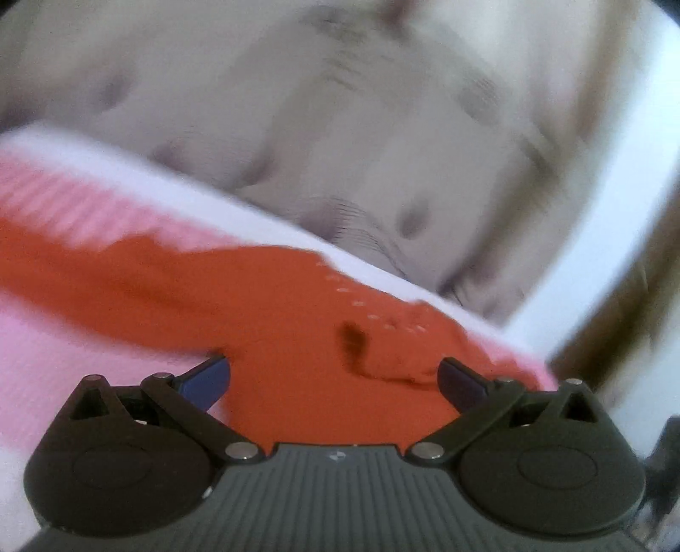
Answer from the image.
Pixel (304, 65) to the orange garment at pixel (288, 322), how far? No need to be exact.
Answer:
About 32 cm
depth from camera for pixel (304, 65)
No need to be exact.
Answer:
About 34 cm
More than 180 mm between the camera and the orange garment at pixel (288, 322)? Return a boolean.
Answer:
True
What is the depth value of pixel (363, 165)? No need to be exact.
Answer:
About 44 cm
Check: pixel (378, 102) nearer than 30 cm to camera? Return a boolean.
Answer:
False
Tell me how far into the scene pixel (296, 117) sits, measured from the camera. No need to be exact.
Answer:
About 37 cm
